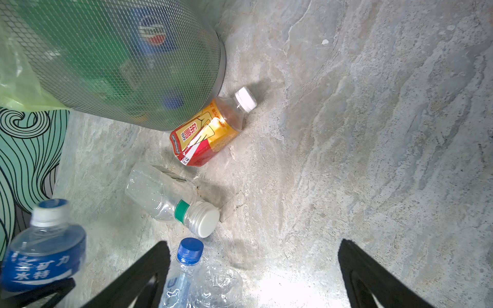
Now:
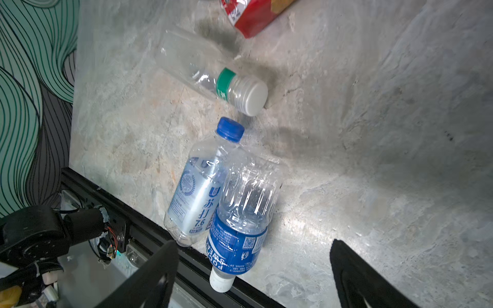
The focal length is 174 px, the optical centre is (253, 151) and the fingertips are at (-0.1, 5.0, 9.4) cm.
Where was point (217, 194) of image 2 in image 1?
out of view
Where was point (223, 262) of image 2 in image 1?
out of view
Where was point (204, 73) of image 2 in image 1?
[165, 202]
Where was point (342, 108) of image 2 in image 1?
[278, 221]
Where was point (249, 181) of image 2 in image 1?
out of view
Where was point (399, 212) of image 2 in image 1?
out of view
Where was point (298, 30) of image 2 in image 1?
[237, 158]
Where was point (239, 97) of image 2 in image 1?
[193, 224]
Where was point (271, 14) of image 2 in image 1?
[214, 152]
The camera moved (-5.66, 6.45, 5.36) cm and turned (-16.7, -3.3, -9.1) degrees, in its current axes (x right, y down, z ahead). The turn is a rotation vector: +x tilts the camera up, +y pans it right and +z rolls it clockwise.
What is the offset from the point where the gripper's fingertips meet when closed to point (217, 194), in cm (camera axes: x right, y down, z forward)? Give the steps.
In image 1: out of view, so can't triangulate
Depth ≈ 21.1 cm
Right of the camera ≈ -4.4 cm
Down from the camera ≈ 4.9 cm
From the fingertips = (right, down, depth) − fingertips = (-4.4, 4.9, 21.1) − (-0.1, 5.0, 9.4) = (-4.3, -0.1, 11.7) cm
Would closing now pinch that exact spot? no
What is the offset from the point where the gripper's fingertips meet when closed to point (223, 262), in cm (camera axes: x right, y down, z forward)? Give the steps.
In image 1: out of view, so can't triangulate
Depth ≈ 17.7 cm
Right of the camera ≈ -3.0 cm
Down from the camera ≈ 10.6 cm
From the fingertips = (right, down, depth) − fingertips = (-3.0, 10.6, 17.7) − (-0.1, 5.0, 9.4) = (-2.9, 5.6, 8.3) cm
Would closing now pinch that exact spot? no
